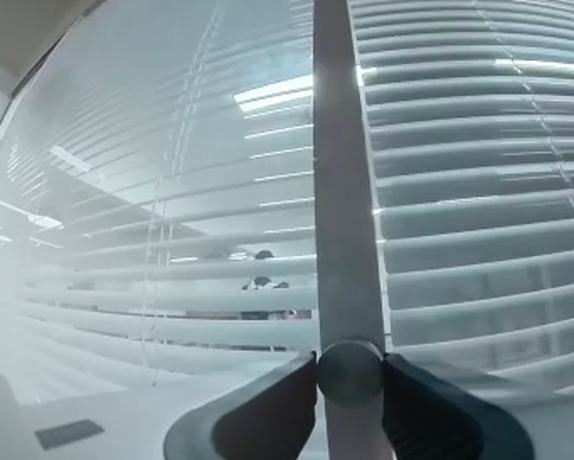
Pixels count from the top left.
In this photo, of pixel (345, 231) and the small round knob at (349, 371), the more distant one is pixel (345, 231).
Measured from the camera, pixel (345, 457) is 102 mm away.
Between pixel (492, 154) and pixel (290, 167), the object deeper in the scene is pixel (290, 167).
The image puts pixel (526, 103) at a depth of 122 mm.
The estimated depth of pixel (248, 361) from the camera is 160 mm.
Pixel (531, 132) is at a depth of 118 mm.
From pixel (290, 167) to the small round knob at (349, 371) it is 143 mm.
